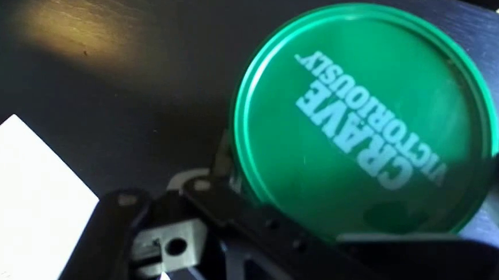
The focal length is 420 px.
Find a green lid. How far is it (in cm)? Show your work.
Pixel: (366, 126)
Edge pixels: (233, 126), (495, 112)
Size in the image = √((495 - 233)² + (126 - 112)²) = 262 px
True size ≈ 8.8 cm
Depth = focal length · true size / size in the image = 420 · 8.8 / 262 = 14.1 cm
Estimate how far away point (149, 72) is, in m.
0.328
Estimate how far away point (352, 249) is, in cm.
9.3
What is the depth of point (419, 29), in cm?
14.8
